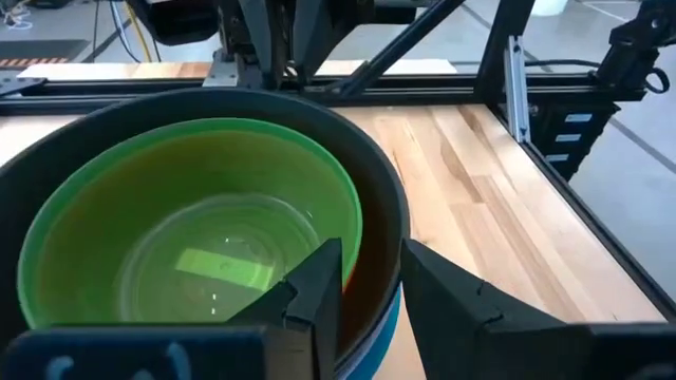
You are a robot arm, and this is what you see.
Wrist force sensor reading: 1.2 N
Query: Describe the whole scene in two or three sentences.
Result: A green bowl sits inside a larger dark bowl, with part of a blue one visible beneath, on a light wooden tabletop. Black gripper fingers reach in from the bottom of the view. Behind are black metal frame bars, other dark equipment and a grey floor with cables.
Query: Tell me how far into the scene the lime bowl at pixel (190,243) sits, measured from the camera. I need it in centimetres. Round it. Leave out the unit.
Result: 16
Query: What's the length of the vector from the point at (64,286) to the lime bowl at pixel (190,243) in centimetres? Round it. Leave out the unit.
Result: 5
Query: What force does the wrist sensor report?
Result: 1.2 N
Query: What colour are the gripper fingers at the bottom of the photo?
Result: Black
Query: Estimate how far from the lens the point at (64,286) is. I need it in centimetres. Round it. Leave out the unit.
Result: 12
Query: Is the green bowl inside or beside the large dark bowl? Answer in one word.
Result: Inside
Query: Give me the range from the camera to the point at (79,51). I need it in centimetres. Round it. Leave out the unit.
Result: 263
